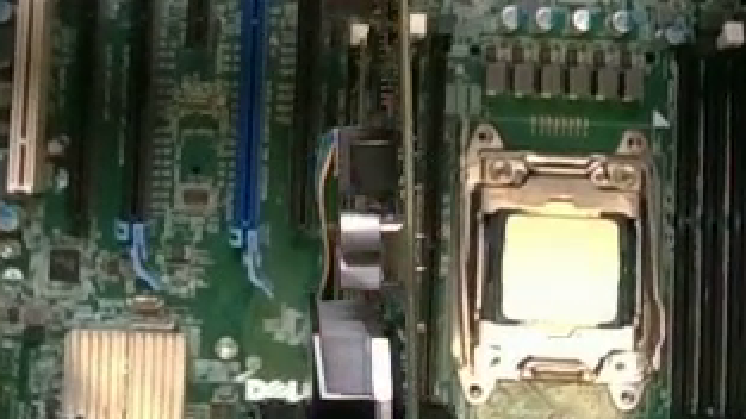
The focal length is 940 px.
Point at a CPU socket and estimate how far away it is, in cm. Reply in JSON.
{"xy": [556, 291], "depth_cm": 34.0}
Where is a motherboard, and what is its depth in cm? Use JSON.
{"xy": [132, 165], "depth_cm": 34.9}
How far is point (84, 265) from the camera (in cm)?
34.9
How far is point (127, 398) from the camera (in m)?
0.342
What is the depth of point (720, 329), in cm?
34.4
